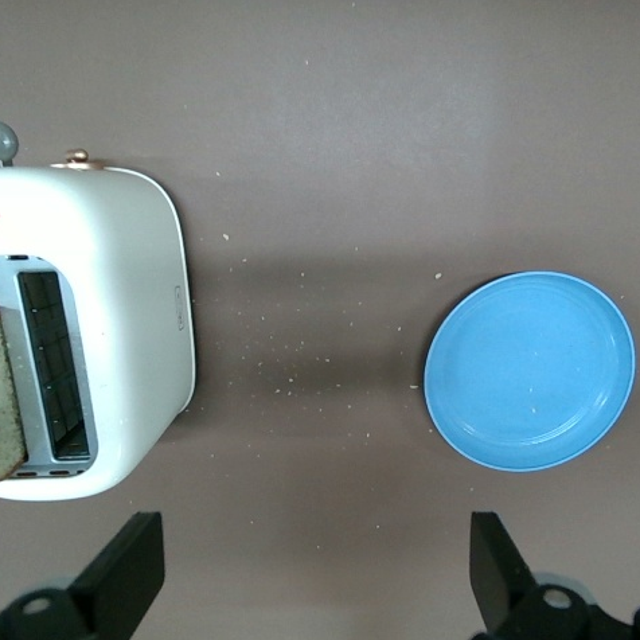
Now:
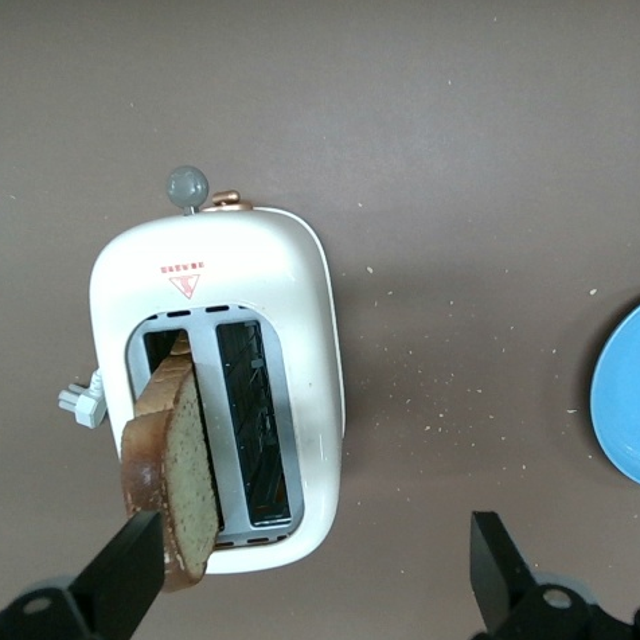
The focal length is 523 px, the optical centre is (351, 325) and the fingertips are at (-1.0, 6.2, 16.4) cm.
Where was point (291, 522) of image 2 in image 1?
[90, 458]
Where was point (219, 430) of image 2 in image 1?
[22, 369]
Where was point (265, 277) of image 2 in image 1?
[59, 233]
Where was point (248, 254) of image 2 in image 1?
[42, 210]
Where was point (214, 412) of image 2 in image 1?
[17, 352]
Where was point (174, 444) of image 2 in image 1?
out of view
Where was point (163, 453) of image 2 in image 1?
out of view
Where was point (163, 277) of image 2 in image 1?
out of view
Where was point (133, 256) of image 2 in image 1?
out of view
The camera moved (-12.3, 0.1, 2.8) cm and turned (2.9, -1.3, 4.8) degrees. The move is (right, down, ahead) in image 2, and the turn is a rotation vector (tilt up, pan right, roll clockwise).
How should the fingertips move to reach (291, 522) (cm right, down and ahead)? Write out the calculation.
Match in image 1: (90, 458)
Lens distortion: small
Without the rotation = (90, 458) rotated by (-2.9, 1.3, -4.8) degrees = (114, 506)
Parallax in x = 114 - 291 = -177 px
Pixels from centre = 114 - 351 = -237 px
Depth = (focal length · move right - pixels from centre · move ahead) / parallax = (523 · (-12.3) - (-237) · 2.8) / (-177) = (-6432.9 - (-663.6)) / (-177) = -5769.3 / (-177) = 32.6 cm
Right of the camera = (x - centre x) · depth / focal length = (291 - 351) · 32.6 / 523 = -3.7 cm
Down from the camera = (y - centre y) · depth / focal length = (522 - 325) · 32.6 / 523 = 12.3 cm
Offset = (right, down, depth) - fingertips = (-3.7, 12.3, 32.6) - (-1.0, 6.2, 16.4) = (-2.7, 6.1, 16.2) cm
Between the fingers? no
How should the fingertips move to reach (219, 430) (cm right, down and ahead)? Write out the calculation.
Match in image 1: (22, 369)
Lens distortion: small
Without the rotation = (22, 369) rotated by (-2.9, 1.3, -4.8) degrees = (42, 422)
Parallax in x = 42 - 219 = -177 px
Pixels from centre = 42 - 351 = -309 px
Depth = (focal length · move right - pixels from centre · move ahead) / parallax = (523 · (-12.3) - (-309) · 2.8) / (-177) = (-6432.9 - (-865.2)) / (-177) = -5567.7 / (-177) = 31.5 cm
Right of the camera = (x - centre x) · depth / focal length = (219 - 351) · 31.5 / 523 = -8.0 cm
Down from the camera = (y - centre y) · depth / focal length = (430 - 325) · 31.5 / 523 = 6.3 cm
Offset = (right, down, depth) - fingertips = (-8.0, 6.3, 31.5) - (-1.0, 6.2, 16.4) = (-7.0, 0.1, 15.1) cm
Between the fingers? no
